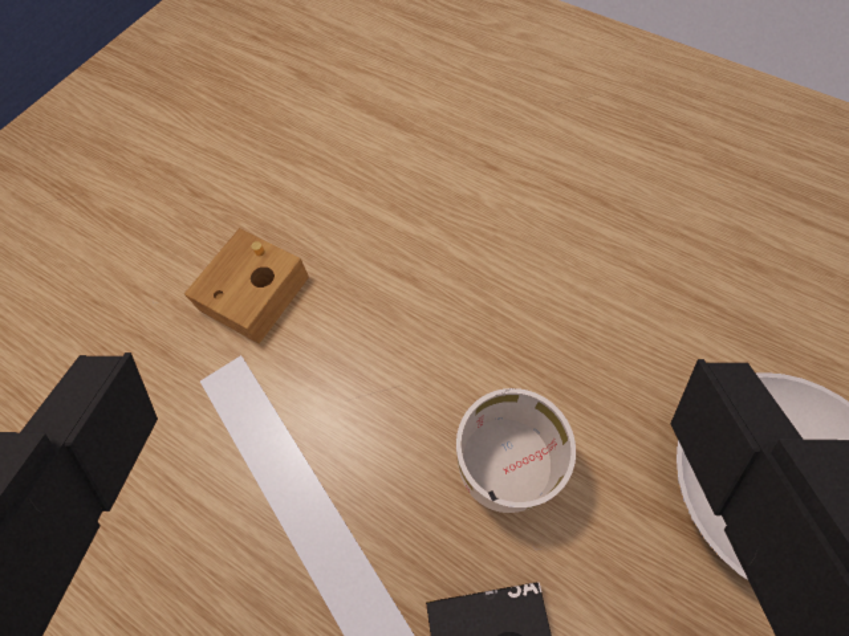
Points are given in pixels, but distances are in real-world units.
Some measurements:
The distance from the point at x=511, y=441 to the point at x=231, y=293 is 0.225 meters.
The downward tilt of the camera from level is 64°.
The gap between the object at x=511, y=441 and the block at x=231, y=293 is 0.166 meters.
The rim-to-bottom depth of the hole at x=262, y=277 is 0.023 meters.
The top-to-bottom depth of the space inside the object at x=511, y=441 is 0.051 meters.
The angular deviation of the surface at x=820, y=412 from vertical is 38°.
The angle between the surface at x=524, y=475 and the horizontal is 0°.
